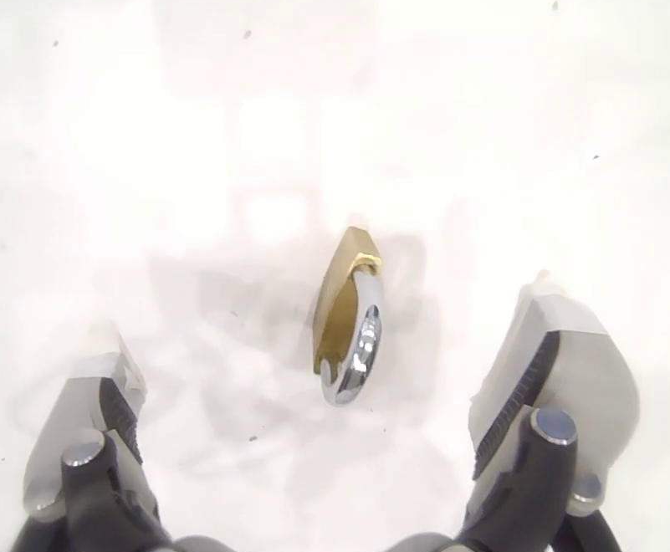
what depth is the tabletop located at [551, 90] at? 13.7cm
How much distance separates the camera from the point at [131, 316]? 15.7cm
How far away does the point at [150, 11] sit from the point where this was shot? 12.3cm
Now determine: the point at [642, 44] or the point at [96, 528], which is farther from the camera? the point at [642, 44]
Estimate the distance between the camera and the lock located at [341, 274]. 13.0cm
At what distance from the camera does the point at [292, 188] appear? 14.4cm
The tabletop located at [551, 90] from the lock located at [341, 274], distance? 9.4cm
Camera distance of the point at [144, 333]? 15.9cm
